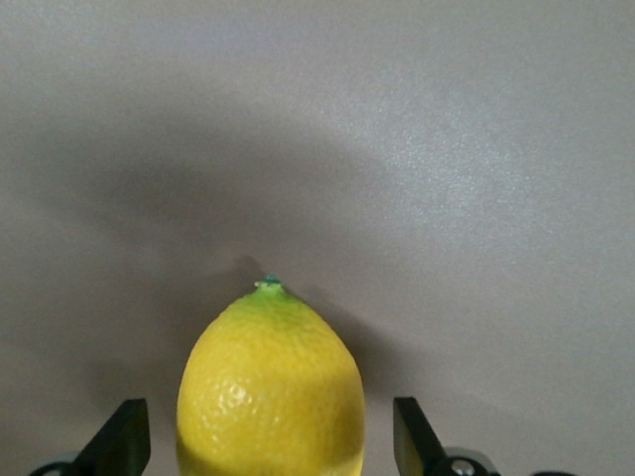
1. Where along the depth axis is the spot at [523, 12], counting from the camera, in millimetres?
The spot at [523, 12] sits about 149 millimetres away.
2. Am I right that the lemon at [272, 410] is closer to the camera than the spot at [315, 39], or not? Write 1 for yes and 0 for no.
1
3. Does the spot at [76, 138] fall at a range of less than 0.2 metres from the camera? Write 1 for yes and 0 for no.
1
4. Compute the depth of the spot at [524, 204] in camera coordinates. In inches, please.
Its depth is about 6 inches.
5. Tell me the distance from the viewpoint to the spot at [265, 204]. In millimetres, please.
The depth is 160 millimetres.
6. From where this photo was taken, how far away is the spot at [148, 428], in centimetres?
15 centimetres or so.
